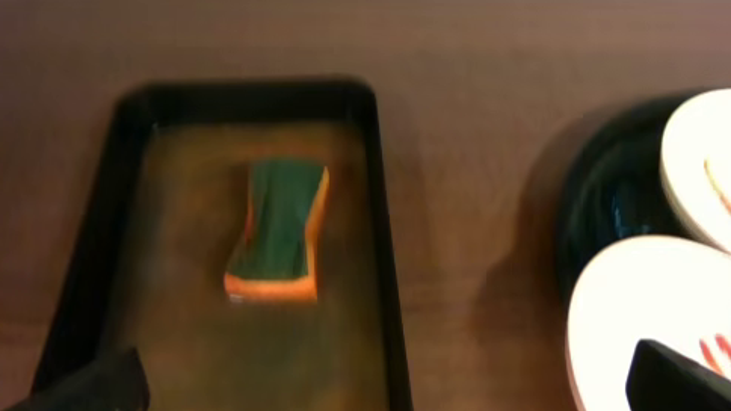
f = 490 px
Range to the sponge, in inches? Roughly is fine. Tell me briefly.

It's roughly 12 inches from the lens.

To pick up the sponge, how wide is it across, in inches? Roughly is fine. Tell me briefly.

Somewhere near 2 inches.

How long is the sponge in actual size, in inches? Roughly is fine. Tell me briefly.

4 inches, roughly.

